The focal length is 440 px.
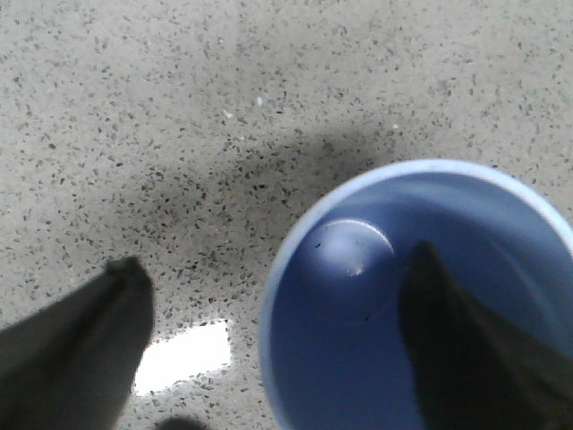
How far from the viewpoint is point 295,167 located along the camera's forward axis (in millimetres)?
205

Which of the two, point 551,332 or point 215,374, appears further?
point 215,374

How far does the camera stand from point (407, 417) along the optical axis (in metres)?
0.13

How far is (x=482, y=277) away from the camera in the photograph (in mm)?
146

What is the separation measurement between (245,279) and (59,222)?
87 millimetres

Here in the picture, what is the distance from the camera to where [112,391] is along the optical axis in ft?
0.30

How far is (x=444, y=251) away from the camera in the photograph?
16.3 centimetres

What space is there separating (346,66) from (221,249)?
104 mm

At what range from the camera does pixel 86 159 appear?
0.20m

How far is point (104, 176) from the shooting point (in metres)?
0.20

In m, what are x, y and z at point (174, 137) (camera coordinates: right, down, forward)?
(-0.052, -0.027, 0.203)

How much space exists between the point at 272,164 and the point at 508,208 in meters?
0.11

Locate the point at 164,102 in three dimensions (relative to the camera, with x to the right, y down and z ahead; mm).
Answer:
(-57, -43, 204)

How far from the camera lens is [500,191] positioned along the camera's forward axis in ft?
0.37

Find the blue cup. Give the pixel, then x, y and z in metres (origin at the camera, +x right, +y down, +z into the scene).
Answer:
(357, 296), at (0.032, 0.046, 0.202)

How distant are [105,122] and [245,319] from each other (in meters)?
0.11

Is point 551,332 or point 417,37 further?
point 417,37
